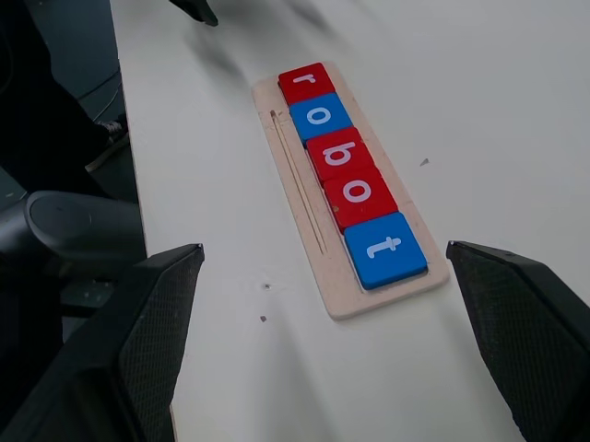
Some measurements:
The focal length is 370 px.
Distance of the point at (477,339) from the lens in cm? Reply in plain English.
Looks like 9.2 cm.
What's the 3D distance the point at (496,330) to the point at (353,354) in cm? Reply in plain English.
It's about 7.4 cm.
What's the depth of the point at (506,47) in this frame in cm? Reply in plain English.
The camera is 22.4 cm from the point at (506,47).
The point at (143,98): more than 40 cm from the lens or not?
No.
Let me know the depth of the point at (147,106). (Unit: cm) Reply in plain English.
The point at (147,106) sits about 24.1 cm away.
